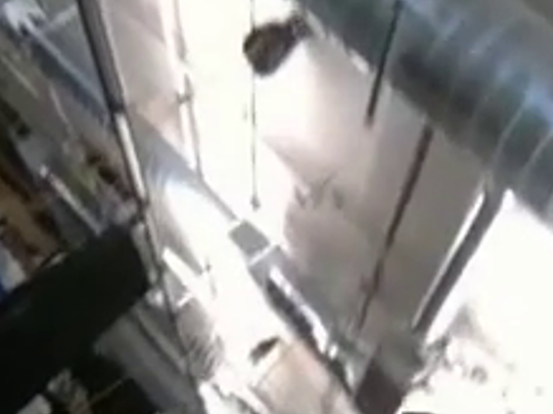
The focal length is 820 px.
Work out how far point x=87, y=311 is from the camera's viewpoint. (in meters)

approx. 3.85 meters

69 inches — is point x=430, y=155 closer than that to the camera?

no

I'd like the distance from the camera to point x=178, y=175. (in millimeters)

approx. 5604 millimeters

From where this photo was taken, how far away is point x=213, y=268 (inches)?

approx. 222 inches

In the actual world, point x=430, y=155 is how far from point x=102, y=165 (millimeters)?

approx. 2767 millimeters

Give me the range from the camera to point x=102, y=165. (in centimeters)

approx. 574 centimeters

